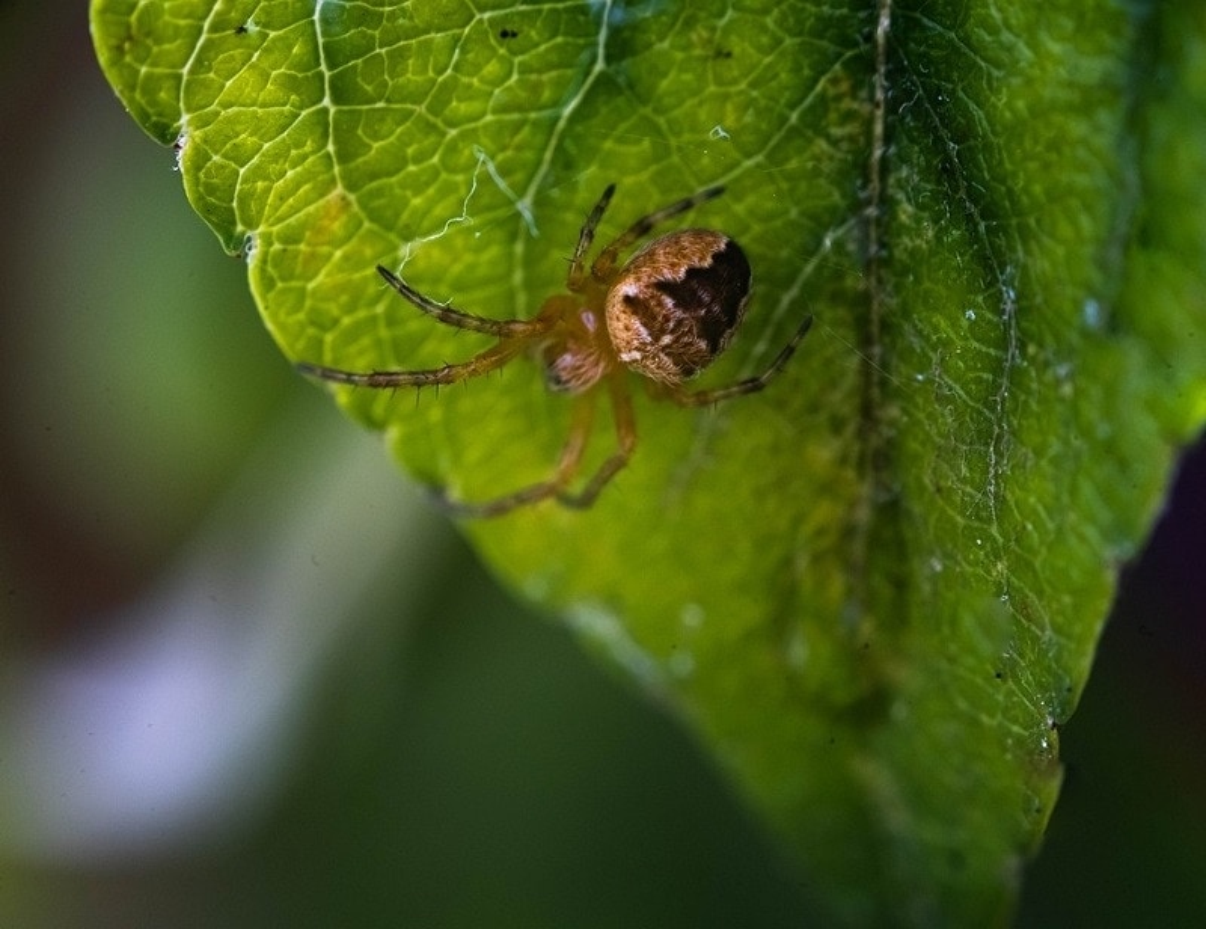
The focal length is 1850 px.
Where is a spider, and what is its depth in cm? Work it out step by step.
Location: (605, 338)
Edges: (311, 374), (749, 275)
Span in the image = √((749 - 311)² + (374 - 275)²) = 449 px
True span ≈ 1.1 cm
Distance from the camera = focal length × true span / span in the image = 1850 × 1.1 / 449 = 4.5 cm
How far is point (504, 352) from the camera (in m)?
0.046
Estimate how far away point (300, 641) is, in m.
0.058
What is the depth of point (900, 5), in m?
0.037
